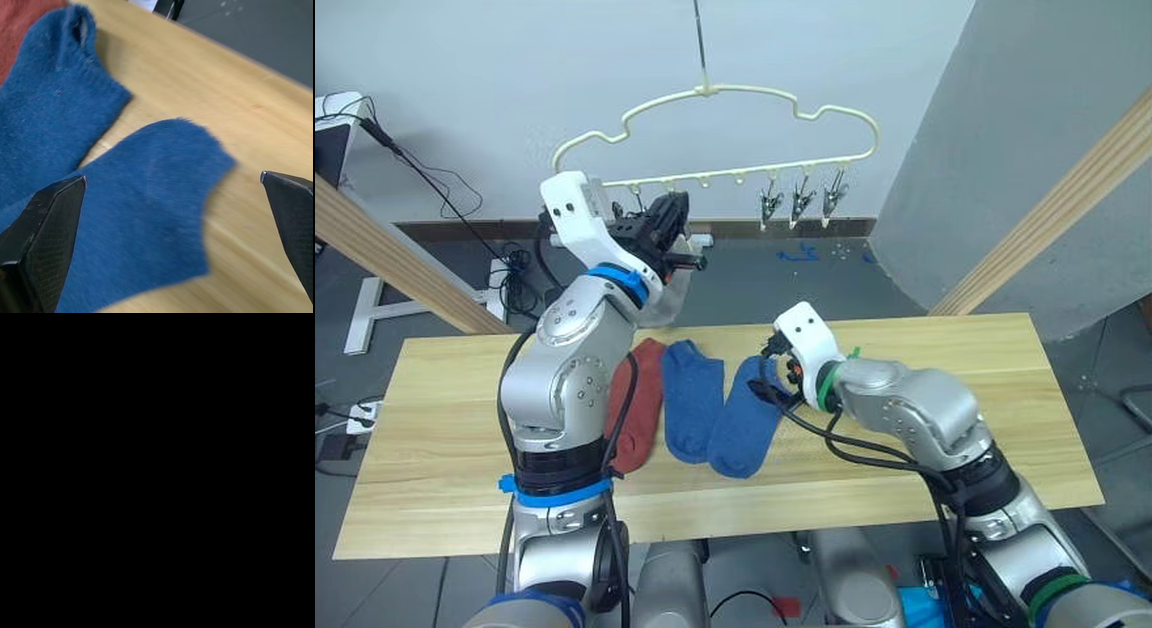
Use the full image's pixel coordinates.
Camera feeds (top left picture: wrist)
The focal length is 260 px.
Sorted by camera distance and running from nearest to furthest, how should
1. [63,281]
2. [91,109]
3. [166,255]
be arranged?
1. [63,281]
2. [166,255]
3. [91,109]

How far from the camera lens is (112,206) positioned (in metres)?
0.150

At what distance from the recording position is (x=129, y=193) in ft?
0.491

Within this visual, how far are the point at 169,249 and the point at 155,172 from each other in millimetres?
44

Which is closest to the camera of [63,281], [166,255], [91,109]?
[63,281]

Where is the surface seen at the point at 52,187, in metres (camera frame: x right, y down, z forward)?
(-0.034, 0.010, 0.083)

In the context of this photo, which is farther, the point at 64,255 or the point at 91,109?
the point at 91,109

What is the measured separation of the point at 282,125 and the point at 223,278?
0.314 ft

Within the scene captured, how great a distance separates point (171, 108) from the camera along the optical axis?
16.8 cm

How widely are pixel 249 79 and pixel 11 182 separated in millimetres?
168

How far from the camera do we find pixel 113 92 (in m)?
0.169

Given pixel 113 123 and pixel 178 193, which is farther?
pixel 113 123

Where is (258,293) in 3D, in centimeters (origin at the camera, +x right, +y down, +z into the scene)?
(5.4, 7.3, 13.5)

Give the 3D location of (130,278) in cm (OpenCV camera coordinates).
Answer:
(-1.5, 6.9, 14.3)

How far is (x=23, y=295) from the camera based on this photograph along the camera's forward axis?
59mm

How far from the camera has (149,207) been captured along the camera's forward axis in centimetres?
14.7

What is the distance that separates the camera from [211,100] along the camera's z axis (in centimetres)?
16.5

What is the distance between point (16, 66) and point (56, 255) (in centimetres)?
16.2

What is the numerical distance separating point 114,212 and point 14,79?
12.2 cm

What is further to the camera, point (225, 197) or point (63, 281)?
point (225, 197)

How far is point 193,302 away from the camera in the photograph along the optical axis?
13.7 centimetres

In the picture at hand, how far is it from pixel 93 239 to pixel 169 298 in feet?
0.177

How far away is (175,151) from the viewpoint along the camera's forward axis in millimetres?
150
